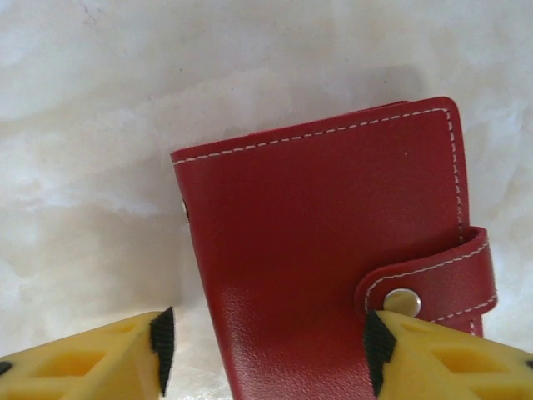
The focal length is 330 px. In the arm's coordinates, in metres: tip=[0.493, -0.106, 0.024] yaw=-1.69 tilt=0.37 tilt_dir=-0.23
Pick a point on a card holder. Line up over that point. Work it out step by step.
Card holder: pixel (324, 251)
Where the gripper would land: (268, 327)
Offset right in the image ~ 0.014 m
Offset up in the image ~ 0.023 m
Image right, in the arm's axes = (cos(yaw), sin(yaw)) = (cos(-1.69), sin(-1.69)) = (-0.119, -0.993)
Image up, in the arm's axes = (-sin(yaw), cos(yaw)) = (0.993, -0.119)
Move = offset right * image right + offset up * image up = 0.014 * (-0.119, -0.993) + 0.023 * (0.993, -0.119) = (0.021, -0.017) m
New position = tip + move = (0.493, -0.106) + (0.021, -0.017) = (0.514, -0.123) m
Length of the move = sqrt(0.021**2 + (-0.017)**2) = 0.027 m
Already lined up (within 0.02 m)? 0.027 >= 0.02, so no
